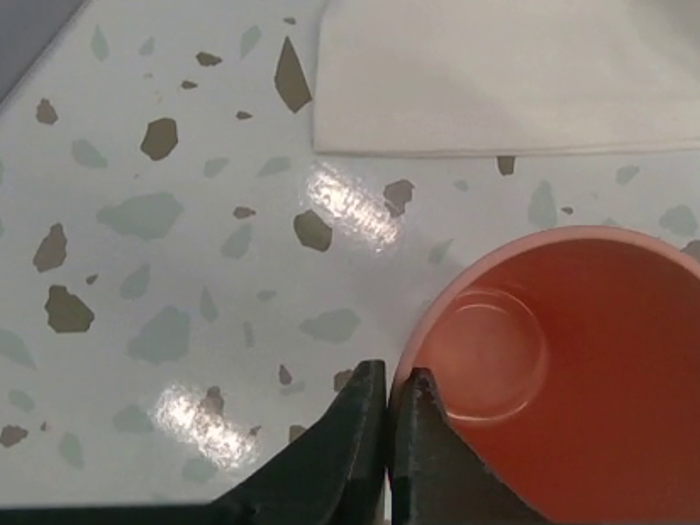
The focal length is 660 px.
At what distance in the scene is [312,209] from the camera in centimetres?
28.6

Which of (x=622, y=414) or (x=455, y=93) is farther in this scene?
(x=455, y=93)

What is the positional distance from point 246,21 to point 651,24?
0.574 ft

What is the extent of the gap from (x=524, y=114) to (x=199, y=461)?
0.20 m

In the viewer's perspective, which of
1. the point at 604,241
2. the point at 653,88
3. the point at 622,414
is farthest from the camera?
the point at 653,88

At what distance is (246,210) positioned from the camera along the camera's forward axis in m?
0.29

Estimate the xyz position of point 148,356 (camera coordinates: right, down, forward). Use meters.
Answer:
(-0.083, 0.039, 0.285)

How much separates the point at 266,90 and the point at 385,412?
206 millimetres

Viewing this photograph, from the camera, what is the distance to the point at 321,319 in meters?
0.28

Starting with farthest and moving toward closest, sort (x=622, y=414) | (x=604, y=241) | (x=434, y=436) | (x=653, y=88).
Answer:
1. (x=653, y=88)
2. (x=622, y=414)
3. (x=604, y=241)
4. (x=434, y=436)

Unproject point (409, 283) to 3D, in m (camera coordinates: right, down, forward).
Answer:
(0.026, 0.009, 0.282)

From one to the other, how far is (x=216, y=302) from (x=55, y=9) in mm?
149

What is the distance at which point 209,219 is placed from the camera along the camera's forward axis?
0.29 meters

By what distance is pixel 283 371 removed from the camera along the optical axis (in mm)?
282

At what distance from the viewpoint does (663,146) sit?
0.911 feet

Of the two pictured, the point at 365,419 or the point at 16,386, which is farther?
the point at 16,386

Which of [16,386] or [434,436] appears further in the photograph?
[16,386]

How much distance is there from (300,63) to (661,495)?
8.68 inches

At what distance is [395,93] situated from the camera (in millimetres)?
281

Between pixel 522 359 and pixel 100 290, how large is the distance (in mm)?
176

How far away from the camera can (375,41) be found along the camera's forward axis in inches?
11.03

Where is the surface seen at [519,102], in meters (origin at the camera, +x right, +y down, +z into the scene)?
(0.073, -0.069, 0.279)

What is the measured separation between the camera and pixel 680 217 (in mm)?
278
